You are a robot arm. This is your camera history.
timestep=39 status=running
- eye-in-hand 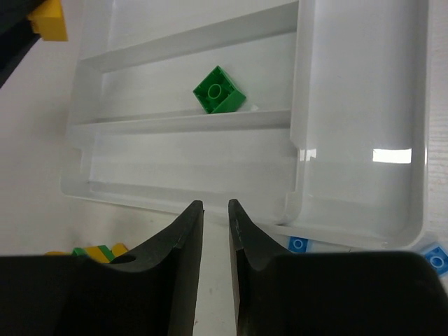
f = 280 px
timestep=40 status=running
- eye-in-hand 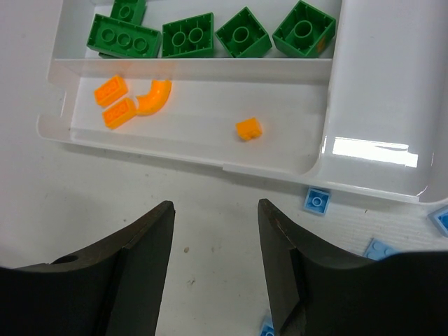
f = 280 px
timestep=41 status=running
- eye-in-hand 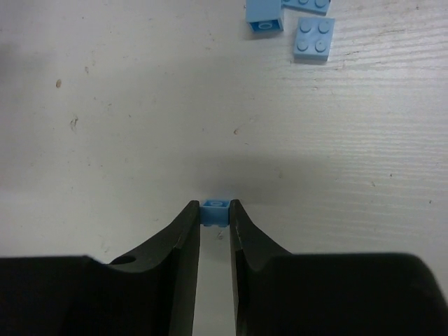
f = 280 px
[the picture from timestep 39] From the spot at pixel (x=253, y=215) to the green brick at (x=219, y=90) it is 109 mm.
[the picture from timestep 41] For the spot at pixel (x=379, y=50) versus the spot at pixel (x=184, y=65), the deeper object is the spot at pixel (x=184, y=65).
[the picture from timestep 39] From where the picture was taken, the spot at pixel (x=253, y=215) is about 224 mm away.
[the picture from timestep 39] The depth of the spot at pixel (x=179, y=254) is 78 mm.
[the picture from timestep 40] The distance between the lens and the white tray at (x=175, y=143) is 248 mm.
